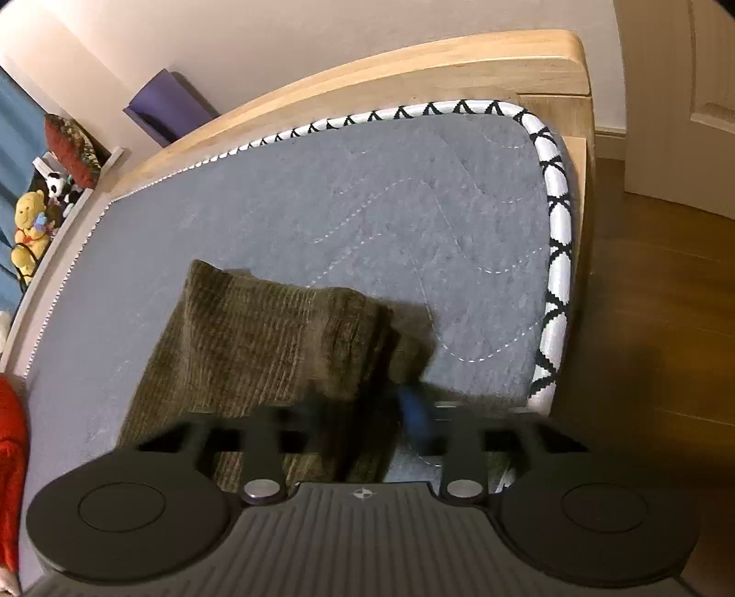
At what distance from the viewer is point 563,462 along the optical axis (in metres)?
0.061

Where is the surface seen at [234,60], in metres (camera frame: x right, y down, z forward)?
(-0.397, -0.750, 0.771)

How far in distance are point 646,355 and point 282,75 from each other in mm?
1143

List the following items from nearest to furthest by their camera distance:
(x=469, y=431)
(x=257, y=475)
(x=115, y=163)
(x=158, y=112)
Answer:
(x=257, y=475) < (x=469, y=431) < (x=158, y=112) < (x=115, y=163)

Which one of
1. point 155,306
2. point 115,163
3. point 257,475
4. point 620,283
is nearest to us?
point 257,475

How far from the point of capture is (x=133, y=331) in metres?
0.471

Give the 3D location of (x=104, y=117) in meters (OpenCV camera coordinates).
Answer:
(-1.067, -0.785, 0.916)

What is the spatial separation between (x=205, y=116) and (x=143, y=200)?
1.394 ft

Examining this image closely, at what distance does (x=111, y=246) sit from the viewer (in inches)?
29.92

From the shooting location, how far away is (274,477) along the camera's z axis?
6.2cm

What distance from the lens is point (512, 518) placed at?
48mm

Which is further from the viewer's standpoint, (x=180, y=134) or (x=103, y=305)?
(x=180, y=134)

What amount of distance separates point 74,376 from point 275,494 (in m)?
0.803

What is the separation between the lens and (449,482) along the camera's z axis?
60 millimetres

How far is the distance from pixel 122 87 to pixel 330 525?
1646 mm

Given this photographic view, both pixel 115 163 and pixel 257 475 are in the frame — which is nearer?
pixel 257 475

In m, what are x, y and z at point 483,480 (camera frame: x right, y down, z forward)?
(0.023, 0.034, 0.060)

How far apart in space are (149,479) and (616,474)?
0.097 m

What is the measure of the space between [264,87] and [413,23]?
514mm

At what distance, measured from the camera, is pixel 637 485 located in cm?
4.7

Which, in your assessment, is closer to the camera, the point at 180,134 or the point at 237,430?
the point at 237,430

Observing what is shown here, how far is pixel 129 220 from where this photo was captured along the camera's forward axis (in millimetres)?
777

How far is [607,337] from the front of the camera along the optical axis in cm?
56.6
